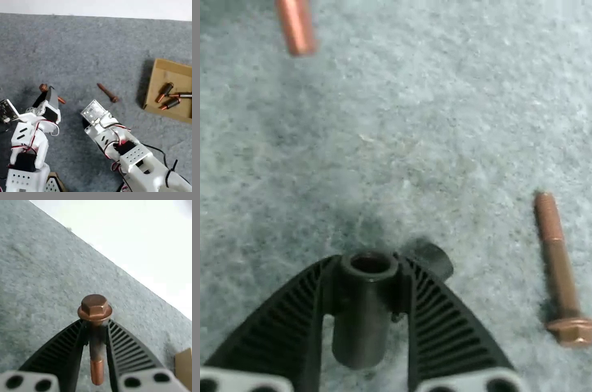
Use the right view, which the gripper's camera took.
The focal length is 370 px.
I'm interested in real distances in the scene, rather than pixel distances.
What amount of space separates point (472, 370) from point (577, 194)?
0.501 ft

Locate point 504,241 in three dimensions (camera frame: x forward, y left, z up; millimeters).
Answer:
(178, -52, -22)

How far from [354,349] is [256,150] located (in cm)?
10.5

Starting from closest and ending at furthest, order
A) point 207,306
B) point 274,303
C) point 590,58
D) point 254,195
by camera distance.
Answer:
point 274,303 → point 207,306 → point 254,195 → point 590,58

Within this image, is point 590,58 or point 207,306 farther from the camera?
point 590,58

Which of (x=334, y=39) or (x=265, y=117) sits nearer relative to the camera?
(x=265, y=117)

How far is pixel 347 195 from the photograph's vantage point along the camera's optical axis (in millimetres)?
171

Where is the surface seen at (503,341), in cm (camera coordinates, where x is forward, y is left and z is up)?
(15.6, -4.5, -6.1)

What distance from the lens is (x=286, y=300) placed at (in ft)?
0.32

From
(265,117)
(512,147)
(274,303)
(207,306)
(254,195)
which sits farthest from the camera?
(512,147)

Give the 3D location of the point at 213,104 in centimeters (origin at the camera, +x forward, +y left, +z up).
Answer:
(17.9, 8.9, 4.5)

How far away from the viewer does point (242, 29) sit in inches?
8.09

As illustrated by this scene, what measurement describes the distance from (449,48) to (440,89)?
0.04m

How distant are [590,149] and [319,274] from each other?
0.18 m

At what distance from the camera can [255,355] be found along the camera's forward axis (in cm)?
8.0

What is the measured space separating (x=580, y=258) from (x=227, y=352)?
0.17 meters

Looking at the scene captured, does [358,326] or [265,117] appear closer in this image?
[358,326]

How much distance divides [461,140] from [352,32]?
0.311 feet

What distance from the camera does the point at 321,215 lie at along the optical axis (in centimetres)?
16.4

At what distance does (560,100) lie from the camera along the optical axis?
236mm

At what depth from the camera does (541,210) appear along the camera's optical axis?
0.19 meters

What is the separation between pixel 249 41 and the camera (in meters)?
0.20

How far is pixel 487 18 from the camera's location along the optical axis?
260 millimetres
